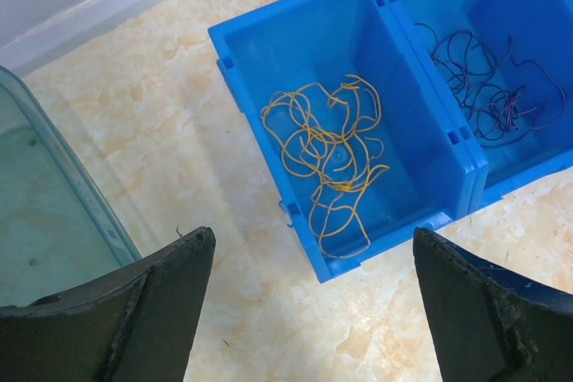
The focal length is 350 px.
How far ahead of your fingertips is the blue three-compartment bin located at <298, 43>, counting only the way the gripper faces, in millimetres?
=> 248
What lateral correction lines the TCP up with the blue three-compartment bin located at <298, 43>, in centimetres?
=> left by 1.4
